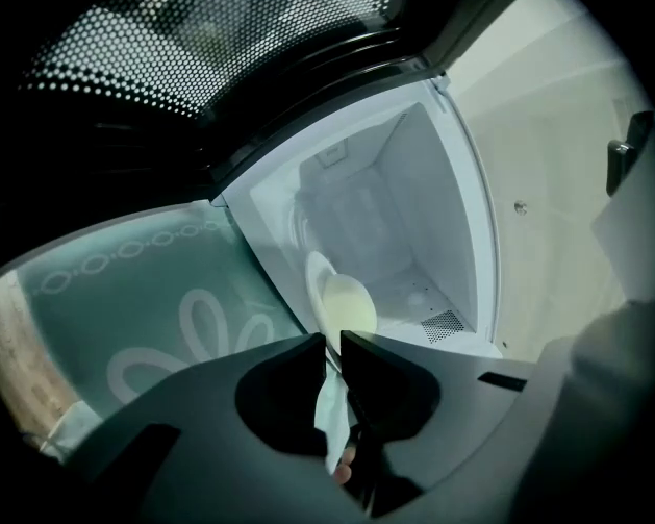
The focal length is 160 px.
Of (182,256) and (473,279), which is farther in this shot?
(473,279)

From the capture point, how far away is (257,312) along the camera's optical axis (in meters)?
0.148

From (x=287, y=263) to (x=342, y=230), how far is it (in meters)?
0.251

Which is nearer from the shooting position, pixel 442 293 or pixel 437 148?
pixel 437 148

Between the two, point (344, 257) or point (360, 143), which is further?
point (344, 257)

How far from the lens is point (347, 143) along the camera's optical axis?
0.199m

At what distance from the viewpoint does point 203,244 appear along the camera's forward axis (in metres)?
0.119

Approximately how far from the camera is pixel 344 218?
38.2 cm

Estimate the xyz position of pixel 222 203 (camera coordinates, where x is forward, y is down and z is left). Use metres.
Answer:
(0.137, -0.059, 0.107)

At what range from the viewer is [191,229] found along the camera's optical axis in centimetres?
11.1

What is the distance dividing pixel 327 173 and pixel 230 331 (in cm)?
32.8

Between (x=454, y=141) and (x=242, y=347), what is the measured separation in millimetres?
255

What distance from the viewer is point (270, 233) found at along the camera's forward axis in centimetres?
15.4

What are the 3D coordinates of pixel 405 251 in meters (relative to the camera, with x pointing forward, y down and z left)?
(0.380, -0.026, -0.202)

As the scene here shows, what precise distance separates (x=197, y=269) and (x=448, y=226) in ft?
0.869

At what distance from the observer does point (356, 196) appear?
359 millimetres

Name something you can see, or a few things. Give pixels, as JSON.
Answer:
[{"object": "plate", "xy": [330, 298]}, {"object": "teal flower-patterned cloth", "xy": [130, 306]}]

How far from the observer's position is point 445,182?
0.413 ft
